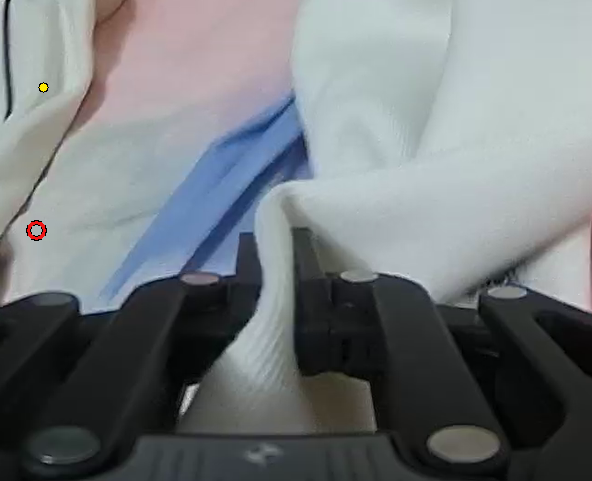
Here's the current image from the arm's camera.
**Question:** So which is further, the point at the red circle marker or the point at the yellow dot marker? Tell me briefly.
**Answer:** Probably the point at the yellow dot marker.

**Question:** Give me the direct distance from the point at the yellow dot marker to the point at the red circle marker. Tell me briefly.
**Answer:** Close to 4.7 inches.

